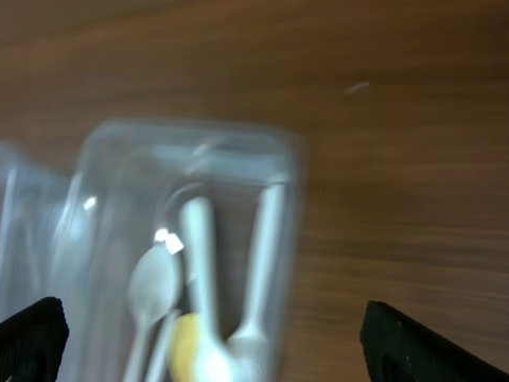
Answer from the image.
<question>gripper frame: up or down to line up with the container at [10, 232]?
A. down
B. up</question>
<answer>A. down</answer>
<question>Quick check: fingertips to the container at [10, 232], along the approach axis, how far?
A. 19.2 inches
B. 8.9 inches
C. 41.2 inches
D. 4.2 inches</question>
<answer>B. 8.9 inches</answer>
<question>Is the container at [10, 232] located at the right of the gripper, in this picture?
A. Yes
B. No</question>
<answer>B. No</answer>
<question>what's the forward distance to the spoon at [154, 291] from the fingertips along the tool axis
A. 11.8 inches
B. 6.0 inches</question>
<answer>B. 6.0 inches</answer>
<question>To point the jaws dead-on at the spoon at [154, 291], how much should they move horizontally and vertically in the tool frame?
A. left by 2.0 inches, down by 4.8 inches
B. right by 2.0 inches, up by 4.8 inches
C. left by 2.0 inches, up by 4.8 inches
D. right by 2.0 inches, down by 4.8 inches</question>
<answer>A. left by 2.0 inches, down by 4.8 inches</answer>
